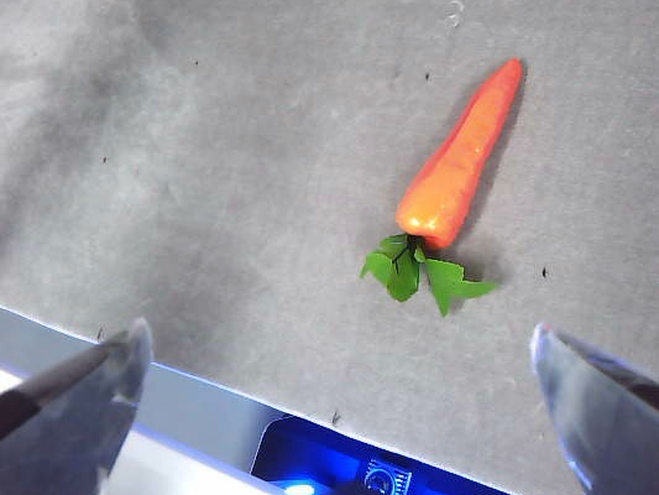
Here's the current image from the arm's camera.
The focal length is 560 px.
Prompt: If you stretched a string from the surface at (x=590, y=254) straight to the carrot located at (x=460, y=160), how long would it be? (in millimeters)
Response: 96 millimeters

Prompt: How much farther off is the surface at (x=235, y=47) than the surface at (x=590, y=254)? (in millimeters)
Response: 153 millimeters

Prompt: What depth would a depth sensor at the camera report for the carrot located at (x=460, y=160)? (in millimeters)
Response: 350 millimeters

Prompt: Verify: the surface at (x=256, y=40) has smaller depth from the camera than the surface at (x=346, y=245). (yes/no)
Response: No

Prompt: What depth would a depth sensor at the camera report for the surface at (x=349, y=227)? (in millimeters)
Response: 401 millimeters

